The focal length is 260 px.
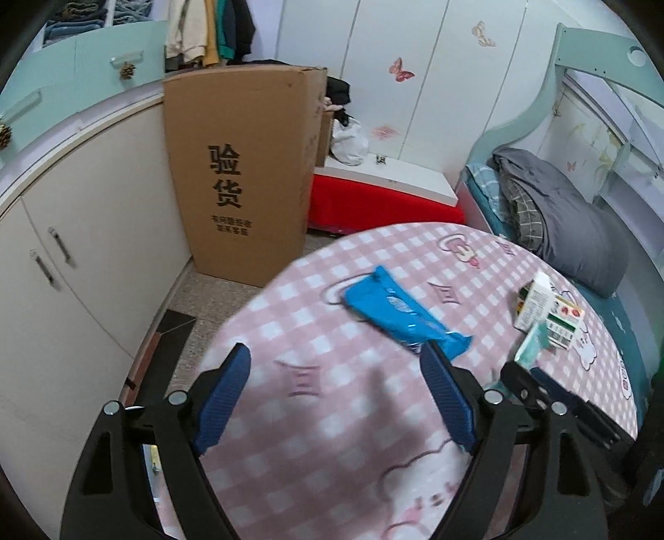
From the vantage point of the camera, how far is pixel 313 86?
54.7cm

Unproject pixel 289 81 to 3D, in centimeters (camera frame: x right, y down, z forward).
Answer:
(-10.6, -46.0, 46.2)

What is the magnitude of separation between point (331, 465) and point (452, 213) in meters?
1.161

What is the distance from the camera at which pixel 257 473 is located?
102 millimetres

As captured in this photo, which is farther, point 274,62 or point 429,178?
point 429,178

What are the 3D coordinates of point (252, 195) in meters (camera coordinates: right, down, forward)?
(-0.249, -0.251, 0.721)

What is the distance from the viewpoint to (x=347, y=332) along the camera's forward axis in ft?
0.561

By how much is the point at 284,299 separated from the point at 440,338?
11.4cm

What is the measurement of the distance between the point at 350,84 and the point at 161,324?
53.49 inches

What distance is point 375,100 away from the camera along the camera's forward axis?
3.360ft

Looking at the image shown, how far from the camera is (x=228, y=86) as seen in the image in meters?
0.467

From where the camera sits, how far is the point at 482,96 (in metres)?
0.878

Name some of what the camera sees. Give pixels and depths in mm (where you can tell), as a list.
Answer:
- grey blanket (560, 220)
- tall cardboard box (244, 174): 668 mm
- pink checked table (323, 415): 132 mm
- blue snack wrapper (398, 309): 179 mm

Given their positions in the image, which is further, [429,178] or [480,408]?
[429,178]

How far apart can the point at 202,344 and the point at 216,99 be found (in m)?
0.798

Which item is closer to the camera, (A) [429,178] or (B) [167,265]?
(B) [167,265]

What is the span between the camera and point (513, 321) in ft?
0.660

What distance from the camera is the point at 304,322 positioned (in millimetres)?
171
